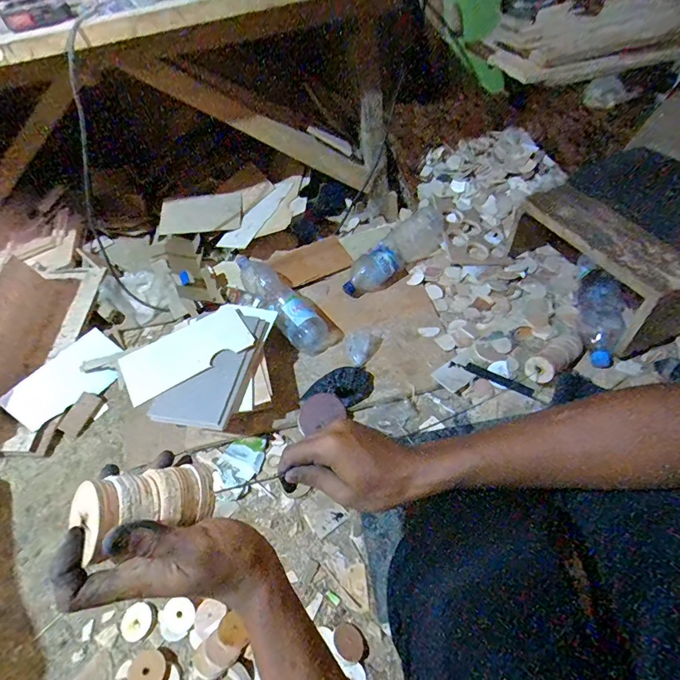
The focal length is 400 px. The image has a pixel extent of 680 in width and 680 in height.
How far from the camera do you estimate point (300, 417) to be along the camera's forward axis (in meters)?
0.831

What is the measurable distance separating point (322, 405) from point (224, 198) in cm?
69.7

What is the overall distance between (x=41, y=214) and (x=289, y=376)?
935 millimetres

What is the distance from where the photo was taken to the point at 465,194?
3.695 feet

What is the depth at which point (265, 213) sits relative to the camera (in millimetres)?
1101

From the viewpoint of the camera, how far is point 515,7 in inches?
26.79

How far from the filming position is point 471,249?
3.570 feet

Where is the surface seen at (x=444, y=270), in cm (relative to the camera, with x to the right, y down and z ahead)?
(27.6, -18.4, 106.9)

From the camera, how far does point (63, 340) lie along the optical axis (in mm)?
960

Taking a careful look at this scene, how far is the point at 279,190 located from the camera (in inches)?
44.35

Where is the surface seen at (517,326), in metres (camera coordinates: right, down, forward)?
(0.427, -0.034, 0.974)

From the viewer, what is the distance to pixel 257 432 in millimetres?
821

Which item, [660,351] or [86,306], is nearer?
[660,351]

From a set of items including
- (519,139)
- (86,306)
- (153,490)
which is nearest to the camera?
(153,490)

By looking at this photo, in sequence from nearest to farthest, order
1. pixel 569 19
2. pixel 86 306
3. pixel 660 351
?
pixel 569 19
pixel 660 351
pixel 86 306

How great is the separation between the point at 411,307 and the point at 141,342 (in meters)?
0.689

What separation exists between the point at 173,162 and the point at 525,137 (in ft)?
3.172

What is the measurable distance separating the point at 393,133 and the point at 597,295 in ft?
2.104

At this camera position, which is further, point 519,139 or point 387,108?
point 519,139

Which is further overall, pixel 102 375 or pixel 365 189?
pixel 365 189

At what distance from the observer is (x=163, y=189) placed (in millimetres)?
1152

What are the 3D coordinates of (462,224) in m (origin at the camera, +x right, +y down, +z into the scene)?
(0.337, -0.318, 1.111)
